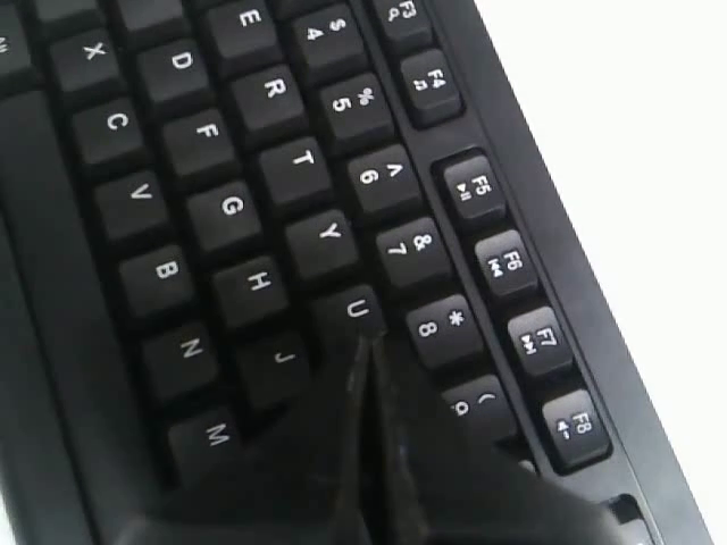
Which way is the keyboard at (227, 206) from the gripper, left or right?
left
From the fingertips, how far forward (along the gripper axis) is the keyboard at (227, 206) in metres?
approx. 0.025 meters
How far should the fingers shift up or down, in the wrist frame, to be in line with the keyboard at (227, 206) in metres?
up by 0.038 meters
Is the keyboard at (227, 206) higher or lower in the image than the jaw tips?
higher
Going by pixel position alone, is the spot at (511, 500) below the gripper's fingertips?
yes
